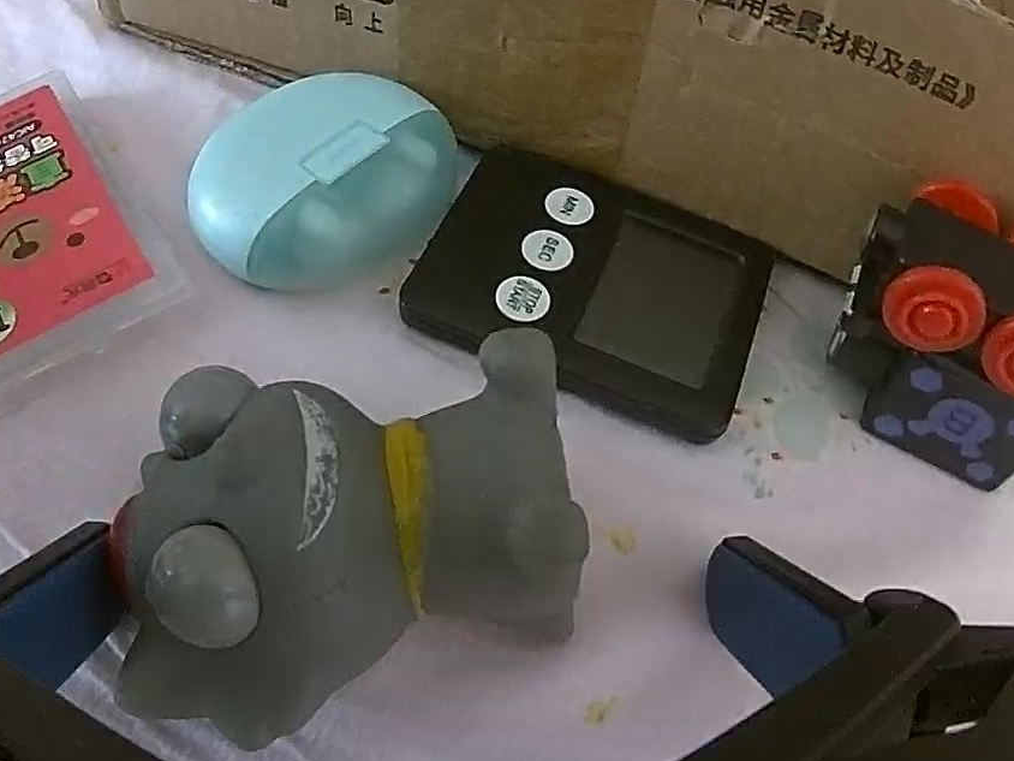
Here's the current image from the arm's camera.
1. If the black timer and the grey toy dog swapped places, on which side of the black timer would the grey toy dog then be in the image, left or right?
right
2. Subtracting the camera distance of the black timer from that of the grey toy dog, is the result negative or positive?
negative
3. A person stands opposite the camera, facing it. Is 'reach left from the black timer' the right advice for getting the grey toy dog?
no
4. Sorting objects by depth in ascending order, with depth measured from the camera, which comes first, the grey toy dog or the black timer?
the grey toy dog
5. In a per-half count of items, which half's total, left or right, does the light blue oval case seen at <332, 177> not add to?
right
